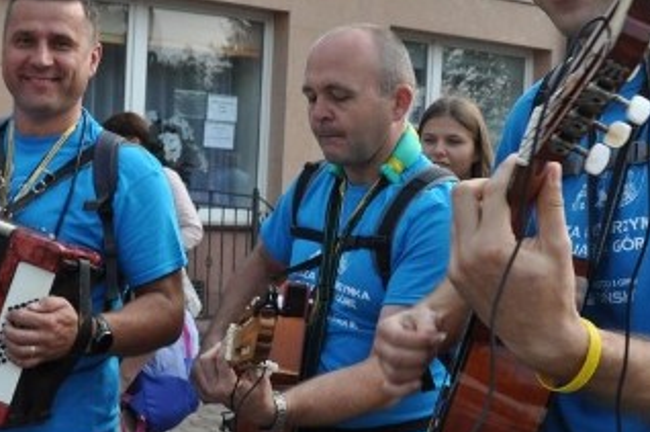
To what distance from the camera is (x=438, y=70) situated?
45.5ft

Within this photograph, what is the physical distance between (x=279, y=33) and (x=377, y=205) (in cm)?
979

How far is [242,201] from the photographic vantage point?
12430mm

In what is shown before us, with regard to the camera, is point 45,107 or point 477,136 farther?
point 477,136

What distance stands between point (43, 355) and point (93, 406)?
1.00 ft

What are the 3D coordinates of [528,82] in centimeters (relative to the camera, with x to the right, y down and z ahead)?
(255, -166, 1456)

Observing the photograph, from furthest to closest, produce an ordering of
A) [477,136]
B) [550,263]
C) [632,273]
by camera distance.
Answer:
1. [477,136]
2. [632,273]
3. [550,263]

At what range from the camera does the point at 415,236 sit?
279cm

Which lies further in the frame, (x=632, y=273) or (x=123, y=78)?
(x=123, y=78)

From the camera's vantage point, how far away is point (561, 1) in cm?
168

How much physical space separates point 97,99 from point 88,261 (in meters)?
9.12

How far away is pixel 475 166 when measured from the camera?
4.74 m

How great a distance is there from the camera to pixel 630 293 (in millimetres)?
1622

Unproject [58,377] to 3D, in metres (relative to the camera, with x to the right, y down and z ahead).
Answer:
(-0.66, 0.40, 2.82)

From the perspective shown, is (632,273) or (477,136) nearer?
(632,273)

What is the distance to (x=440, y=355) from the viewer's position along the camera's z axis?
2.07 m

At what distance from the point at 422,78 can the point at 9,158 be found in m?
10.9

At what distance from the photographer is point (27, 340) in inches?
105

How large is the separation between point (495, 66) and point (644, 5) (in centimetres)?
1324

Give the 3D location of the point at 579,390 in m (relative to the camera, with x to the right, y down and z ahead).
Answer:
(0.32, 0.22, 1.42)

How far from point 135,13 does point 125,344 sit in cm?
919

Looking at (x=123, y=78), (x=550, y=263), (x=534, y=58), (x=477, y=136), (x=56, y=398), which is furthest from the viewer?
(x=534, y=58)

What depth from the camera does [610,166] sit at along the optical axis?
5.62ft
